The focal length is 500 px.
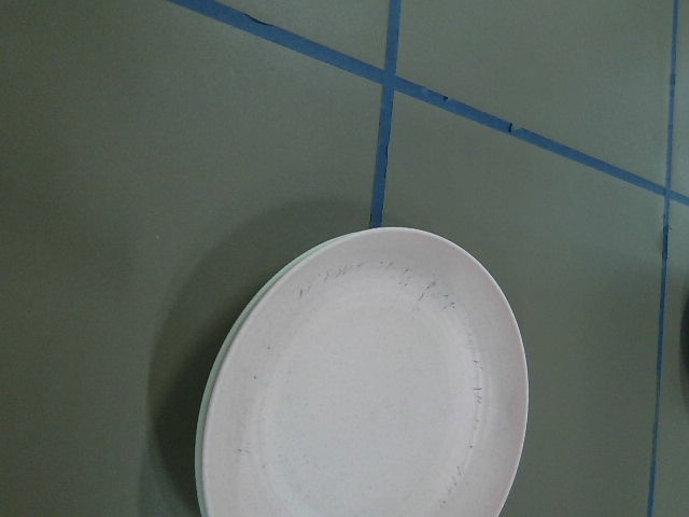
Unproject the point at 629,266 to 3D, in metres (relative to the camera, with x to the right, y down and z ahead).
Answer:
(0.284, 0.005, 0.499)

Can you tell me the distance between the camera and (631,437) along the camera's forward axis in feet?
1.64

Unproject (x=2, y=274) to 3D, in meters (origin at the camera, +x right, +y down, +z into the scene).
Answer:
(-0.150, 0.006, 0.219)

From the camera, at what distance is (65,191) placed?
0.23 metres

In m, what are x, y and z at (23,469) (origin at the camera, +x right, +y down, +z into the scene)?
(-0.144, 0.093, 0.222)

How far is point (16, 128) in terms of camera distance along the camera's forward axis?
0.729 ft

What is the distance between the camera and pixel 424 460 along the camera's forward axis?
0.33 m

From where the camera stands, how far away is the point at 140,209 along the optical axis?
0.25m

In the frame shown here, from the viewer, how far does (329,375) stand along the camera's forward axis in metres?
0.29

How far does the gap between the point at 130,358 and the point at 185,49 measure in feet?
0.53

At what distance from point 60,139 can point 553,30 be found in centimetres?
40.0

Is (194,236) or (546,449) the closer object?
(194,236)

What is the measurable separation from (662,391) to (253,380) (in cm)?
48.0

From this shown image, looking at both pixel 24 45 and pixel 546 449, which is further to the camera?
pixel 546 449

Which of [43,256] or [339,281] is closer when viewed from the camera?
[43,256]

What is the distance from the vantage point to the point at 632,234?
1.652 feet

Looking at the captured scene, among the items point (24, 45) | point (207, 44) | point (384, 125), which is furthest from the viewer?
point (384, 125)

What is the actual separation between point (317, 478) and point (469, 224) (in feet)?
0.68

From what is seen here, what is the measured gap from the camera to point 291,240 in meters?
0.29

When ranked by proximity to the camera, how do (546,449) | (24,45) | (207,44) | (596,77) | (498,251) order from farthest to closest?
(596,77), (546,449), (498,251), (207,44), (24,45)

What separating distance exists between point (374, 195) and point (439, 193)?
0.06 m

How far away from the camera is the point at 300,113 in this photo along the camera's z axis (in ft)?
0.98

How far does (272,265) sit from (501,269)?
196 millimetres
